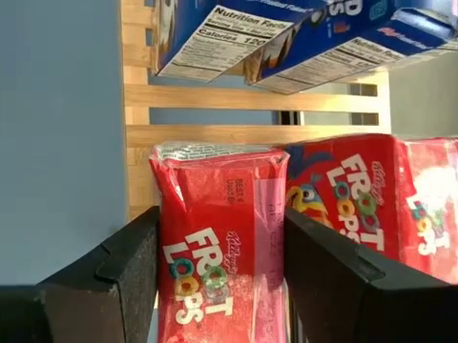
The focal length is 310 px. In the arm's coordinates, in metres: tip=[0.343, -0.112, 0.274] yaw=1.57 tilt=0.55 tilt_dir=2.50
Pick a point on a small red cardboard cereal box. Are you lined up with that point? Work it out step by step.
Small red cardboard cereal box: at (218, 239)
Going straight down, the gripper lands at: (227, 221)
Offset right in the image ~ -0.012 m
Offset up in the image ~ -0.003 m
Image right, in the arm's axes = (cos(yaw), sin(yaw)) = (cos(1.57), sin(1.57)) = (0.001, 1.000)
Image up, in the arm's axes = (-sin(yaw), cos(yaw)) = (-1.000, 0.001)
Move = offset right * image right + offset up * image up = -0.012 * (0.001, 1.000) + (-0.003) * (-1.000, 0.001) = (0.003, -0.012) m
New position = tip + move = (0.343, -0.112) + (0.003, -0.012) = (0.346, -0.124) m
Length of the move = sqrt(0.003**2 + (-0.012)**2) = 0.012 m
Lined up (within 0.02 m)? 0.012 < 0.02, so yes
